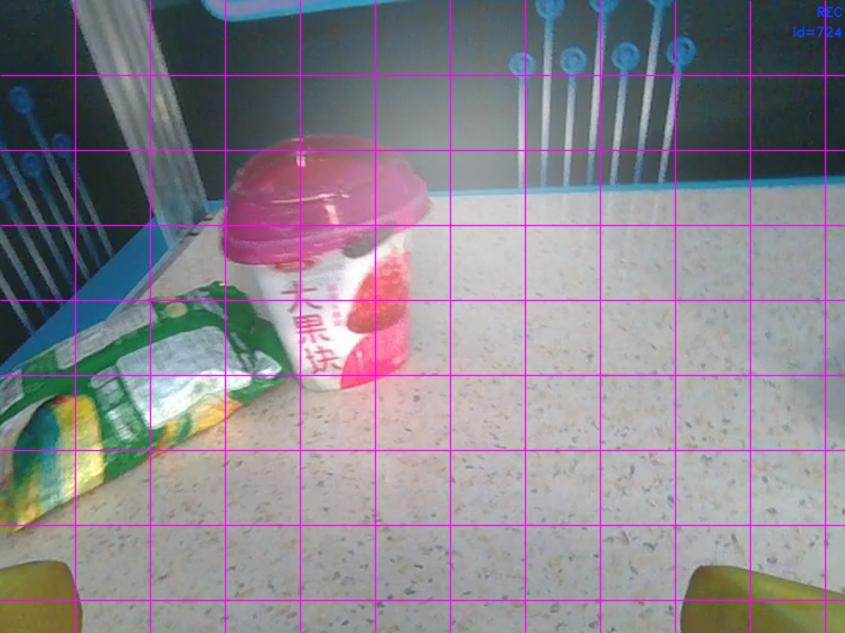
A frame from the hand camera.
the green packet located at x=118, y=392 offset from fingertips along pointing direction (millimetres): 200
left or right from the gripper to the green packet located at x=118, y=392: left
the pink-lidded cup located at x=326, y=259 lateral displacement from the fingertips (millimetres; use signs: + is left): 23
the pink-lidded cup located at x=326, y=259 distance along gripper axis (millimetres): 195
